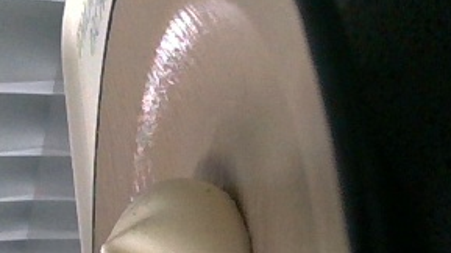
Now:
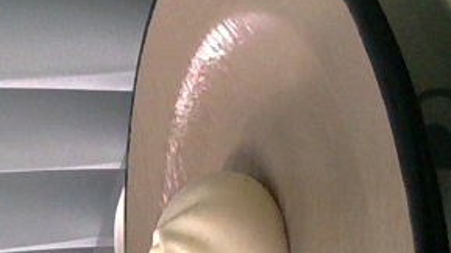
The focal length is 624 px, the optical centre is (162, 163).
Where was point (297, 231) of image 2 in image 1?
moved
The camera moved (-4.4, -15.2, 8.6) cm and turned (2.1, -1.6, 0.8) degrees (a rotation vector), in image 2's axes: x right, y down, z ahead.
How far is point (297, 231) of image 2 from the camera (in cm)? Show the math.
Match in image 1: it moved, so can't triangulate
Depth by eye ≈ 18.5 cm
